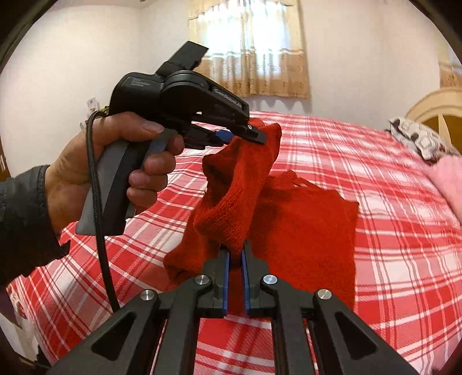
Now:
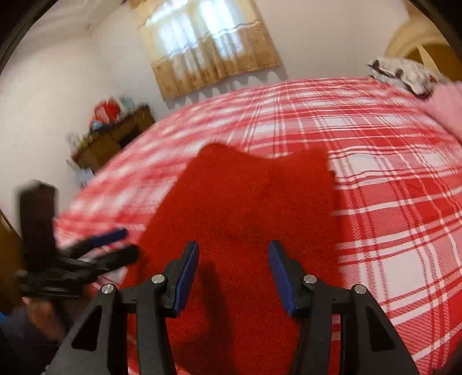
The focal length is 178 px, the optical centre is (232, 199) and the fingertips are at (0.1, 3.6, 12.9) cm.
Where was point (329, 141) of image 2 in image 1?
[353, 182]
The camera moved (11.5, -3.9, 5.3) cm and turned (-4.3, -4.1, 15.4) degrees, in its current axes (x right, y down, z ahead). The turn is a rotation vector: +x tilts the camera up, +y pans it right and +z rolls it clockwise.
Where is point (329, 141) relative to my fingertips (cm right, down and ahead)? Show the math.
Same point in image 1: (353, 182)
Lens distortion: too large to triangulate
Depth by eye ≈ 26.3 cm
Right of the camera ≈ 16.7 cm
Down from the camera ≈ -10.0 cm
Offset = (right, down, depth) - fingertips = (16.7, -10.0, 26.3) - (0.1, 3.6, 12.9) = (16.6, -13.6, 13.4) cm
Would closing now pinch that exact spot? no
